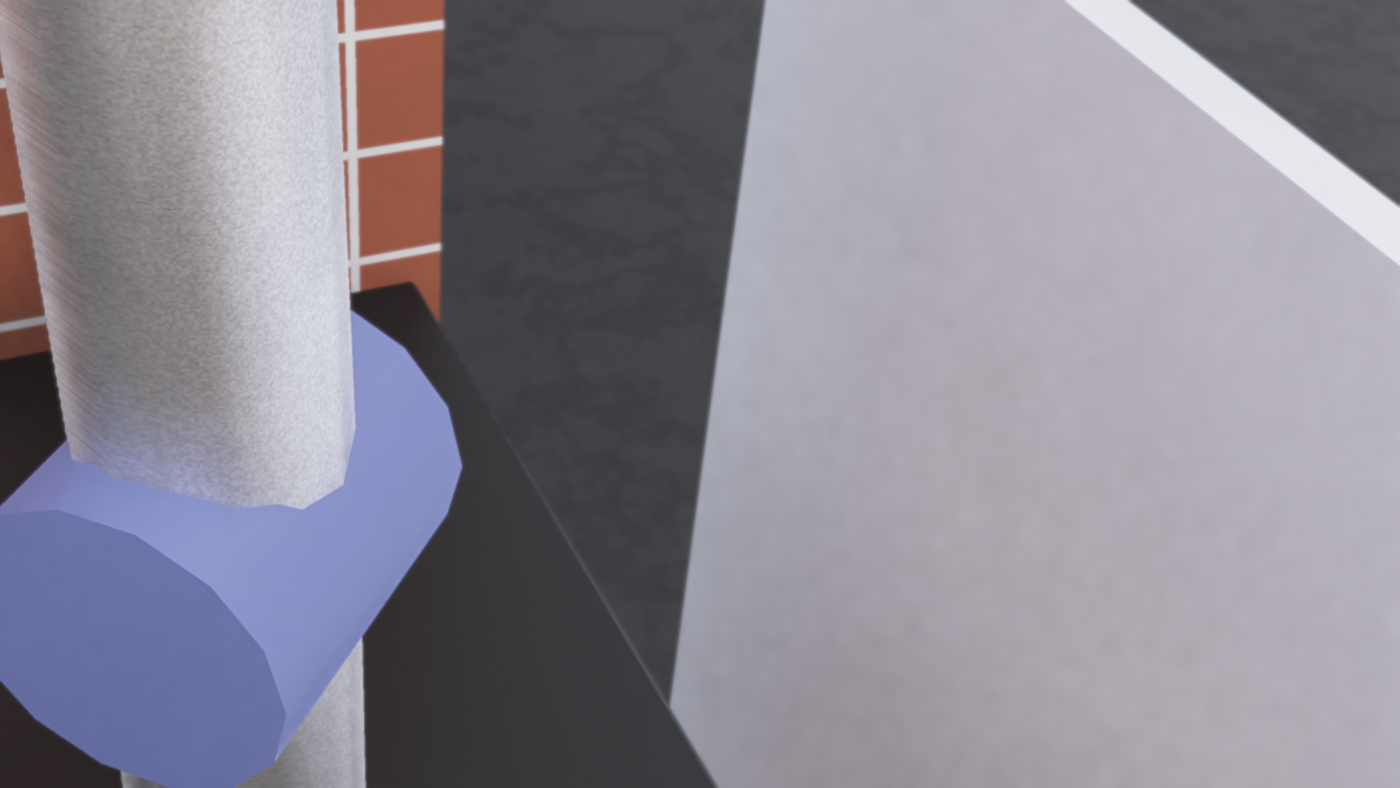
So how far away from us is the point at (855, 612) in this picture?
781 mm

Depth to the point at (733, 114), please.
2675 mm

Camera distance of the point at (26, 748)?
525 mm

Report the point-to-point distance between the point at (886, 627) and the point at (590, 132).
1910 mm

What depth would a depth sensor at the camera report for the point at (886, 627)?
759 mm

Depth reading at the point at (216, 15)?
262 mm

what is distance of the point at (590, 132) to the camera
2595 mm

From where this photo was taken, how far away is the point at (579, 359)?
2188 mm

